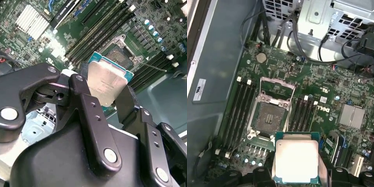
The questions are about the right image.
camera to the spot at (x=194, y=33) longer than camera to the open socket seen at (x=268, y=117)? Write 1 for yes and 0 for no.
0
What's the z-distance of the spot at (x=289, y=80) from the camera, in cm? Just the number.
31.6
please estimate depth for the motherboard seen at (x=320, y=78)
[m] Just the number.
0.315
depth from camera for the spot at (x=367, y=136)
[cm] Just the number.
30.8
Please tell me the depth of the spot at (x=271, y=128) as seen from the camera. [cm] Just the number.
31.2
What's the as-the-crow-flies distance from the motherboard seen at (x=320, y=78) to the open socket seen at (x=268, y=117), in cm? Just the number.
13.2
